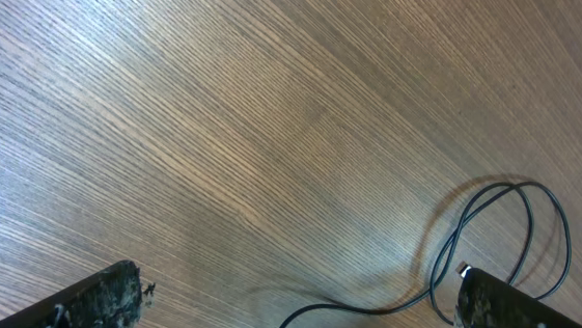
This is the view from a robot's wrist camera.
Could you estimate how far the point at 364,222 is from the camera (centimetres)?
I'd estimate 26.6 centimetres.
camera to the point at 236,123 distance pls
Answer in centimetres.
I'd say 22.4 centimetres.
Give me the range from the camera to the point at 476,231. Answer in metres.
The camera is 0.299 metres from the point at 476,231.
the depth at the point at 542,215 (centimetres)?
Roughly 31.7 centimetres.
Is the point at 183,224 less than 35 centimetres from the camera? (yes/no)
Yes
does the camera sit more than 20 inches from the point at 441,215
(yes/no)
No
